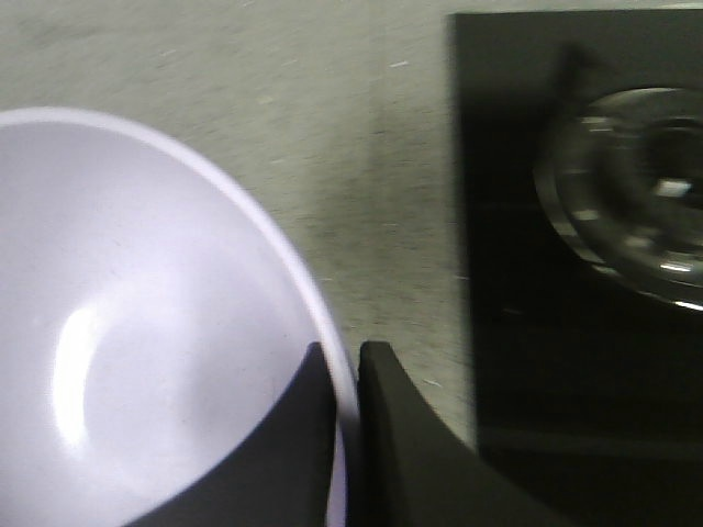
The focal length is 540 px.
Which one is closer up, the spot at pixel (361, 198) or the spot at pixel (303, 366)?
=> The spot at pixel (303, 366)
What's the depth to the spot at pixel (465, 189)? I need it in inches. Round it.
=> 15 inches
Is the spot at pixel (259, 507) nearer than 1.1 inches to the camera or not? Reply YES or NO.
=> NO
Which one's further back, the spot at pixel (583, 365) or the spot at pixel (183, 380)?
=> The spot at pixel (583, 365)
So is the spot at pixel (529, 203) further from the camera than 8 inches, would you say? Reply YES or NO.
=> YES
